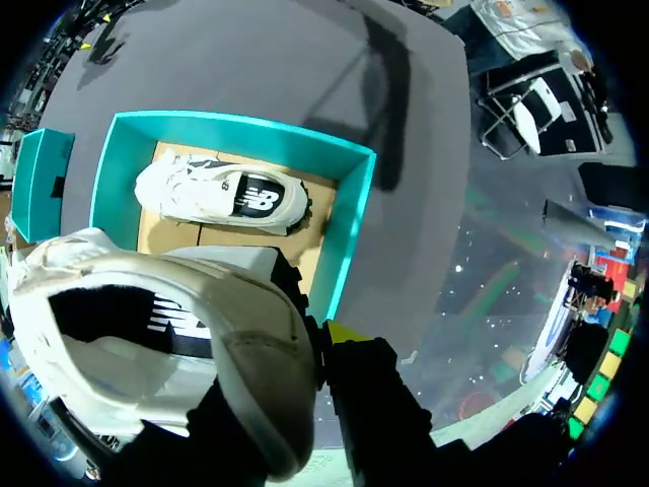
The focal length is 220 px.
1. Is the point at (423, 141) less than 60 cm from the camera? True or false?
True.
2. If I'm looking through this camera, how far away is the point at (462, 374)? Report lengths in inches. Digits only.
53.6
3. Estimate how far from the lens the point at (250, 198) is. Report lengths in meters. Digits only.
0.290
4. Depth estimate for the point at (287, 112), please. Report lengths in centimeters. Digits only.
32.5
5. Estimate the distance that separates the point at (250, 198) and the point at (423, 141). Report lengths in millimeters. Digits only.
345
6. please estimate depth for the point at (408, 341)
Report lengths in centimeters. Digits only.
42.0
